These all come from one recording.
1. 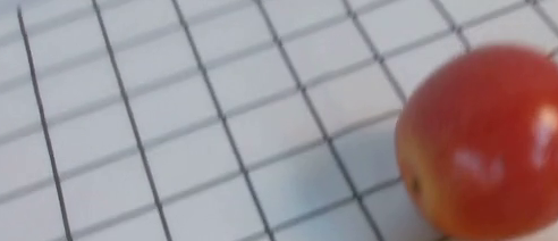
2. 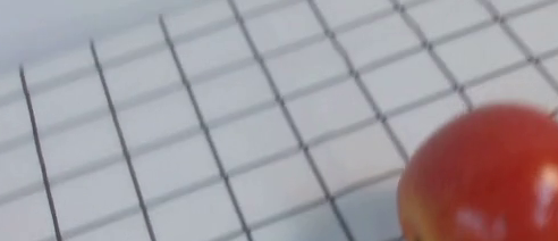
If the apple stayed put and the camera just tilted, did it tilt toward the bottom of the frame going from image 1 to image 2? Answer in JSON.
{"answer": "no"}
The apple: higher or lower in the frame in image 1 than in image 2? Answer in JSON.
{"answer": "higher"}
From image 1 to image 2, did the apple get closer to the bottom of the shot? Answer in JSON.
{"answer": "yes"}
